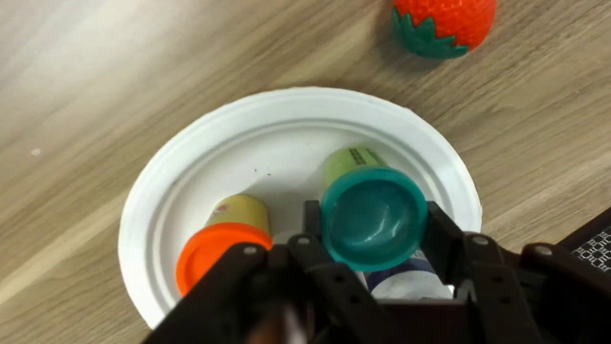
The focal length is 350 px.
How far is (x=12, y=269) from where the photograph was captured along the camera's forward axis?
21.8 centimetres

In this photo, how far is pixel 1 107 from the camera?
0.178 m

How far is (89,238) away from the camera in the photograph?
0.214 metres

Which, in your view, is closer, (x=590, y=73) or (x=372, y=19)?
(x=372, y=19)

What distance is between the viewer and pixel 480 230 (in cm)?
24.5

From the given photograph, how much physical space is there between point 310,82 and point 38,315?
237 millimetres

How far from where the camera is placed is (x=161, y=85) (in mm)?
182

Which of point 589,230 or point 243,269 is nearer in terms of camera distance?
point 243,269

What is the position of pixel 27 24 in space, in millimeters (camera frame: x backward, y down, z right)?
(-164, -70, -131)

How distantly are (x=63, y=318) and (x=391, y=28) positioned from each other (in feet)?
0.911

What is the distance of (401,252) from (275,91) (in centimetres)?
9.7

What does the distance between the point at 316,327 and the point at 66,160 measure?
170 mm

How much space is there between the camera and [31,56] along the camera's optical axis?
170 mm

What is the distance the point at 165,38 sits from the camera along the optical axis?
172 millimetres

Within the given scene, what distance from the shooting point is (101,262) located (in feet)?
0.730

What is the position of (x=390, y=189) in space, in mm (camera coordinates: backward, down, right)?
(-158, 7, 38)

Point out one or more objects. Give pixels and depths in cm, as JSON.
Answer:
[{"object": "white bottle", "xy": [410, 287], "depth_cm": 16.2}, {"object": "white plate", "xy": [287, 138], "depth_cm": 19.8}]

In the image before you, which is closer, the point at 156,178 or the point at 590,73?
the point at 156,178
